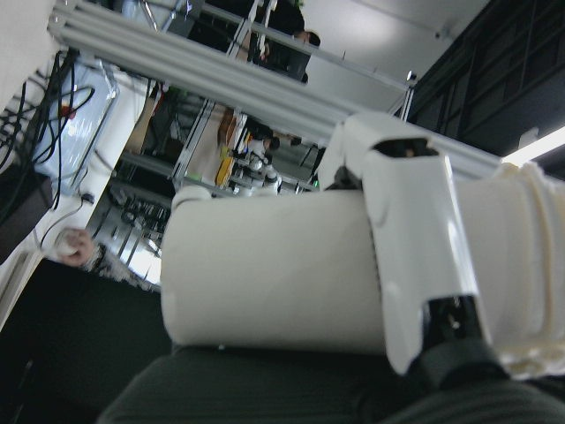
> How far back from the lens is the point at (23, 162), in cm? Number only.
69
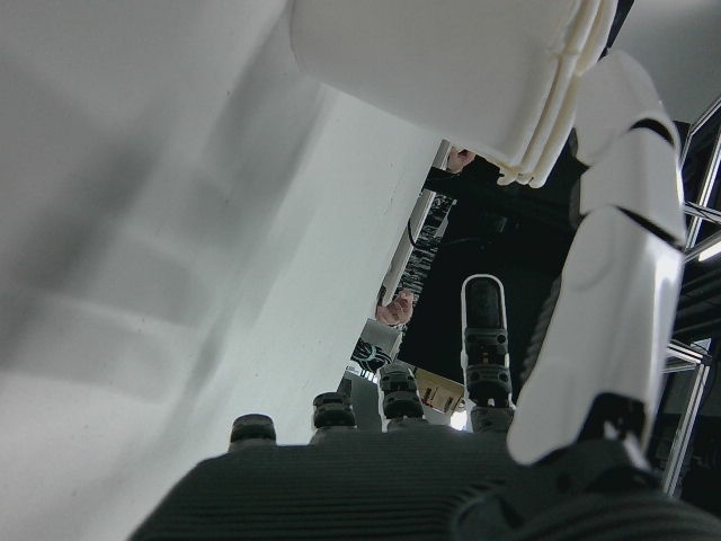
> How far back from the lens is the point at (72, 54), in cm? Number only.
13
